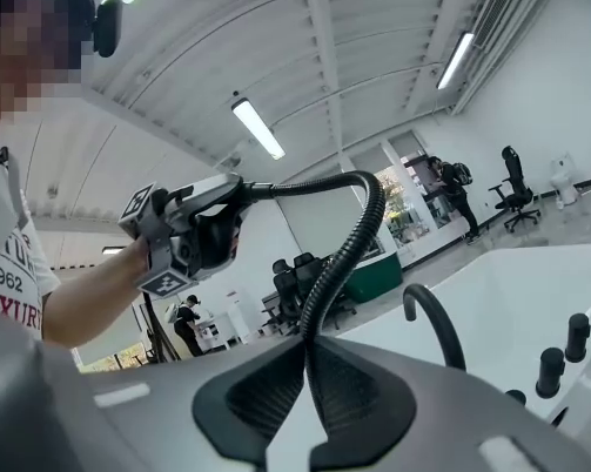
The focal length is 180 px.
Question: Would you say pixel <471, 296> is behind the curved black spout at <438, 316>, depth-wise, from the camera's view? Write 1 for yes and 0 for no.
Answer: 1

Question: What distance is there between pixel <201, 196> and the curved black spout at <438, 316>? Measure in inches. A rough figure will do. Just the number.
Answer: 13

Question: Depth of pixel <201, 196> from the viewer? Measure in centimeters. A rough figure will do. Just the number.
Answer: 21

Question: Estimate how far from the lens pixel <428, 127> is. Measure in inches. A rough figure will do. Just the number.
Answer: 114

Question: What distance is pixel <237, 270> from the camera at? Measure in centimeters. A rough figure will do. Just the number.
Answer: 383

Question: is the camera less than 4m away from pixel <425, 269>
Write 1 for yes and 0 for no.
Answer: 1

